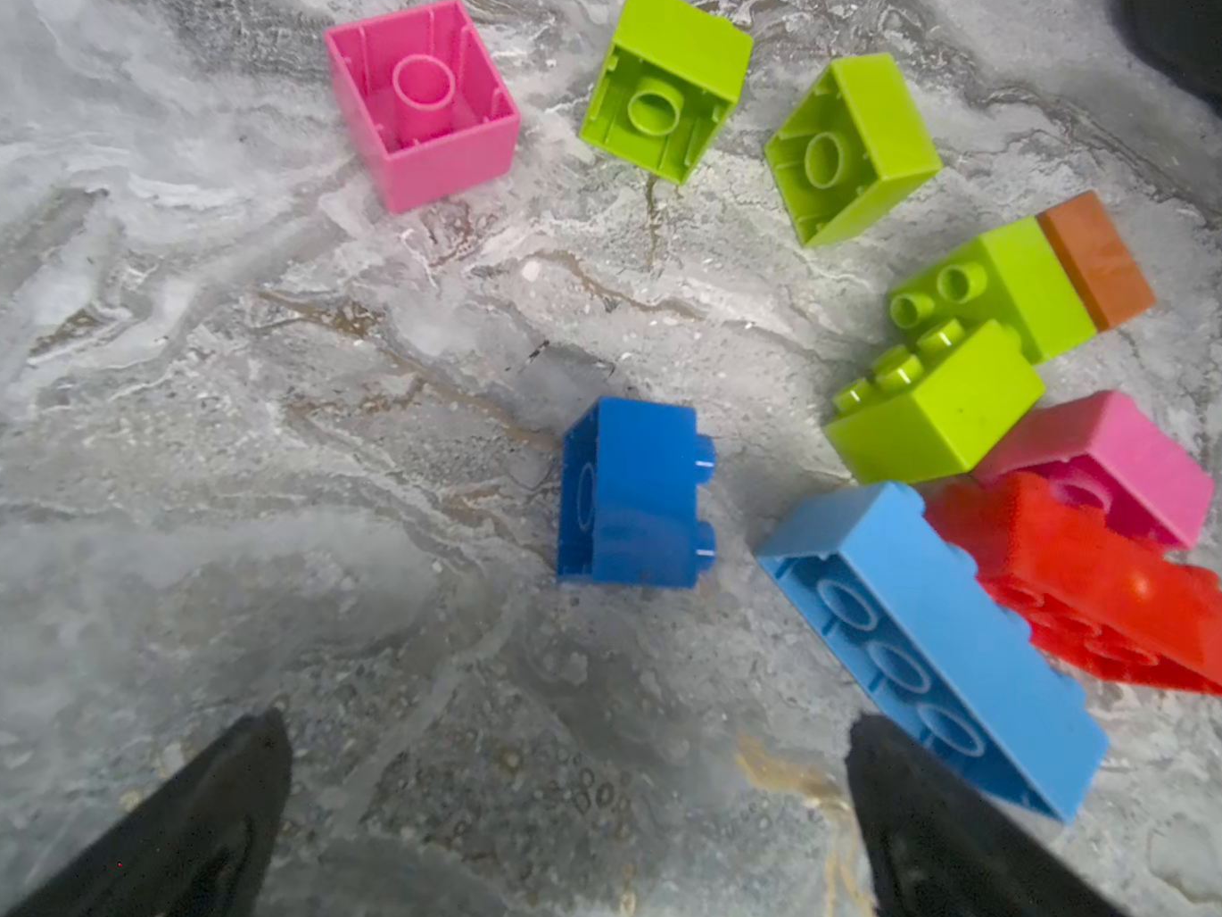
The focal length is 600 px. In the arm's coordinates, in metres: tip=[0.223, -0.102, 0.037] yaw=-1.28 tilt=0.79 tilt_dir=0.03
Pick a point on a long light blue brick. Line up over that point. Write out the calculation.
Long light blue brick: pixel (928, 640)
Spot straight below the gripper: (528, 717)
Offset right in the image ≈ 0.070 m
Offset up in the image ≈ 0.015 m
Image right, in the arm's axes = (cos(yaw), sin(yaw)) = (cos(-1.28), sin(-1.28)) = (0.287, -0.958)
Image up, in the arm's axes = (-sin(yaw), cos(yaw)) = (0.958, 0.287)
Move = offset right × image right + offset up × image up = 0.070 × (0.287, -0.958) + 0.015 × (0.958, 0.287) = (0.034, -0.063) m
Goal = tip + move = (0.223, -0.102) + (0.034, -0.063) = (0.257, -0.165) m
Length of the move = √(0.034² + (-0.063)²) = 0.072 m
Lined up before moving (within 0.02 m)? 0.072 ≥ 0.02, so no
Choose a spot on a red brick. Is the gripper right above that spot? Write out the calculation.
Red brick: pixel (1095, 593)
Spot straight below the gripper: (528, 717)
Offset right in the image ≈ 0.114 m
Offset up in the image ≈ 0.022 m
Image right, in the arm's axes = (cos(yaw), sin(yaw)) = (cos(-1.28), sin(-1.28)) = (0.287, -0.958)
Image up, in the arm's axes = (-sin(yaw), cos(yaw)) = (0.958, 0.287)
Move = offset right × image right + offset up × image up = 0.114 × (0.287, -0.958) + 0.022 × (0.958, 0.287) = (0.054, -0.103) m
Goal = tip + move = (0.223, -0.102) + (0.054, -0.103) = (0.277, -0.205) m
Length of the move = √(0.054² + (-0.103)²) = 0.116 m
Lined up (within 0.02 m)? 0.116 ≥ 0.02, so no
